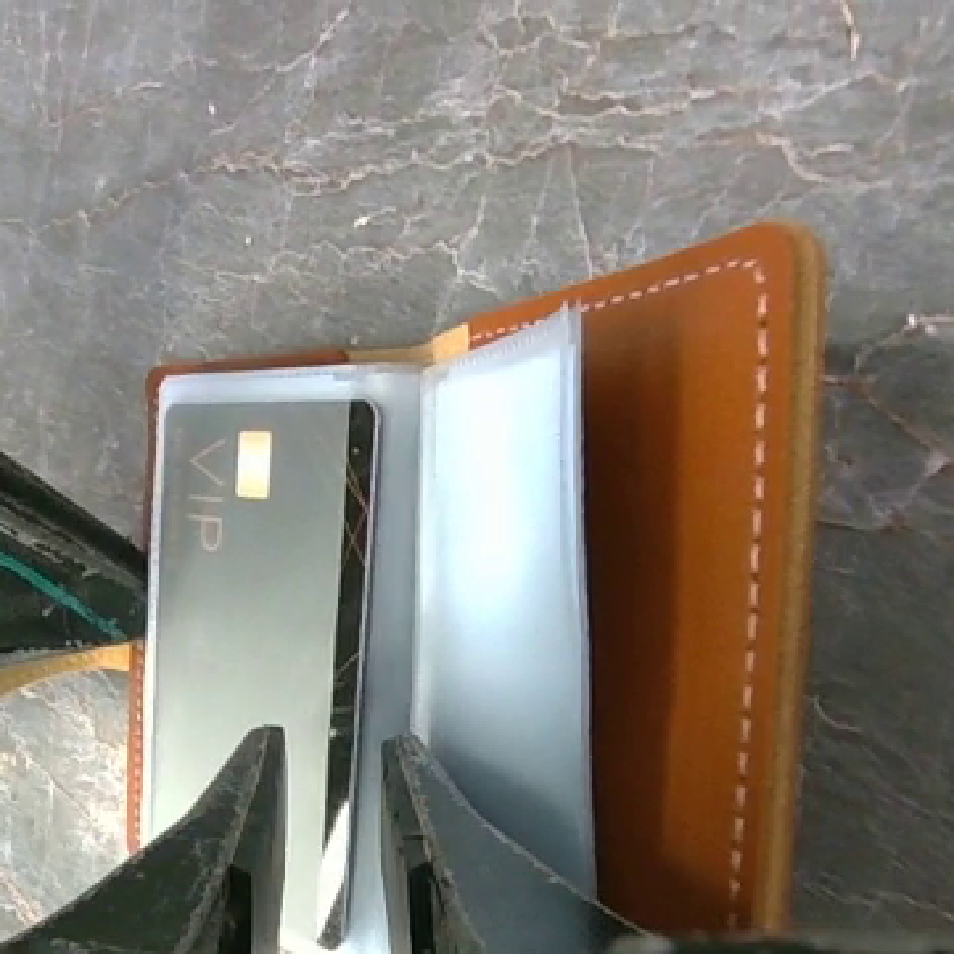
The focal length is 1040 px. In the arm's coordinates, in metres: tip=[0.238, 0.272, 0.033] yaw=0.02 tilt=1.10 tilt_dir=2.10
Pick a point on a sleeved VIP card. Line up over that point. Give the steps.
Sleeved VIP card: at (273, 632)
Where the gripper would land: (351, 752)
Offset right in the image ~ -0.016 m
Offset up in the image ~ 0.018 m
Image right, in the arm's axes = (cos(yaw), sin(yaw)) = (cos(0.02), sin(0.02)) = (1.000, 0.020)
Image up, in the arm's axes = (-sin(yaw), cos(yaw)) = (-0.020, 1.000)
Move = offset right * image right + offset up * image up = -0.016 * (1.000, 0.020) + 0.018 * (-0.020, 1.000) = (-0.016, 0.018) m
New position = tip + move = (0.238, 0.272) + (-0.016, 0.018) = (0.222, 0.290) m
Distance to move = sqrt((-0.016)**2 + 0.018**2) = 0.024 m
Lined up to begin with (within 0.02 m)? 0.024 >= 0.02, so no
